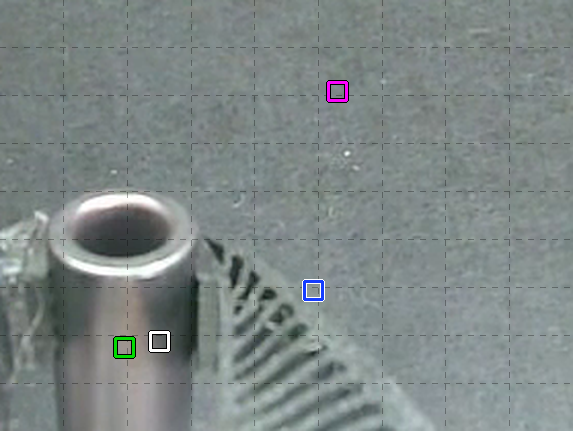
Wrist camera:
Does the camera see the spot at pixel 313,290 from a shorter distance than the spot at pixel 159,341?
nope
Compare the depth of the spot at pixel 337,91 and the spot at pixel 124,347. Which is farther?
The spot at pixel 337,91 is the more distant one.
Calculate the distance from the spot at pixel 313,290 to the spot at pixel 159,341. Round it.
They're about 11cm apart.
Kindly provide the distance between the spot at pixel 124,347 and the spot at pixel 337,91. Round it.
Close to 13cm.
